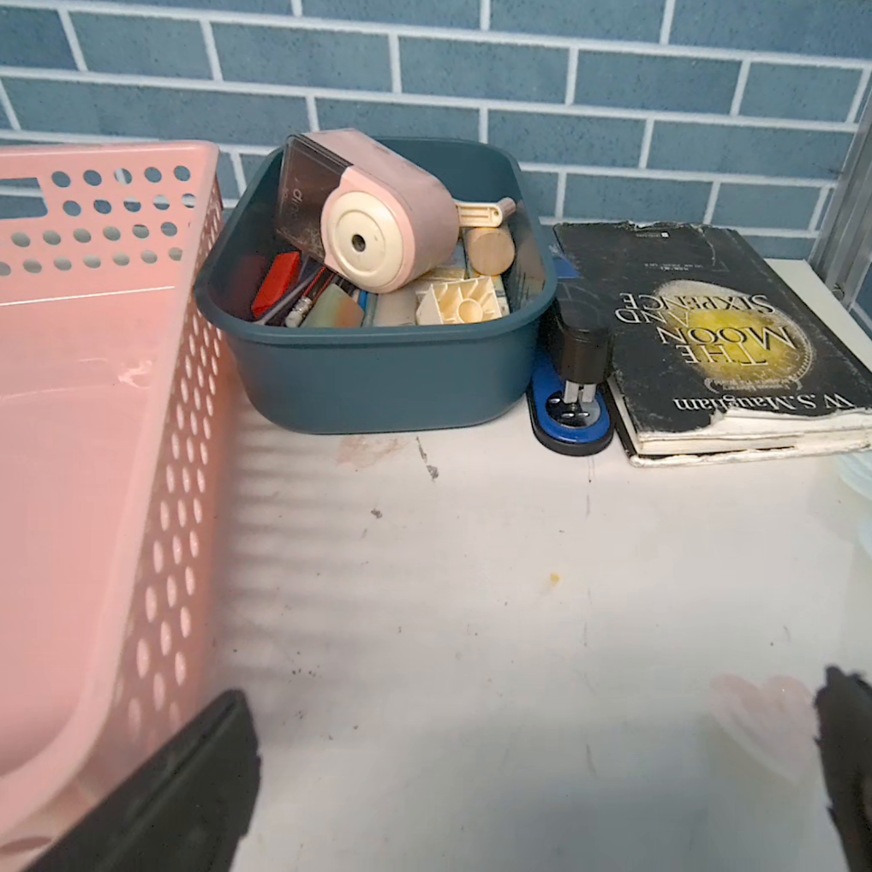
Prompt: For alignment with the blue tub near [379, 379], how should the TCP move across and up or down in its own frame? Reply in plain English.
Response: To line the gripper up with the blue tub near [379, 379] in its own frame, it should move 66 mm left and 32 mm down.

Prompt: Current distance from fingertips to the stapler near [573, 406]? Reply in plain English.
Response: The stapler near [573, 406] lies roughly 205 mm from the fingertips.

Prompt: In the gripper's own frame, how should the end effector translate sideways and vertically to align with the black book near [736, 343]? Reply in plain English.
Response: To line the gripper up with the black book near [736, 343] in its own frame, it should move 125 mm right and 51 mm down.

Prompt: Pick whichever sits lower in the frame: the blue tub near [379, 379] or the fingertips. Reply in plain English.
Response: In the frame, the fingertips appear lower than the blue tub near [379, 379].

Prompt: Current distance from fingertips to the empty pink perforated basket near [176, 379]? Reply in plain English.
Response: The empty pink perforated basket near [176, 379] lies roughly 152 mm from the fingertips.

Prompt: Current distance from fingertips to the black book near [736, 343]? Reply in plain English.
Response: The black book near [736, 343] lies roughly 286 mm from the fingertips.

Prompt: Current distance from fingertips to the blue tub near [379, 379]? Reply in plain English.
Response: The blue tub near [379, 379] lies roughly 185 mm from the fingertips.

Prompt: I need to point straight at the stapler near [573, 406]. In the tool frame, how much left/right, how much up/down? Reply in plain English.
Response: The in-plane displacement from the gripper axis to the stapler near [573, 406] amounts to 24 mm right and 59 mm down.

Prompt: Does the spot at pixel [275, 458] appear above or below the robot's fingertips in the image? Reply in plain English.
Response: The spot at pixel [275, 458] appears above the robot's fingertips in the image.

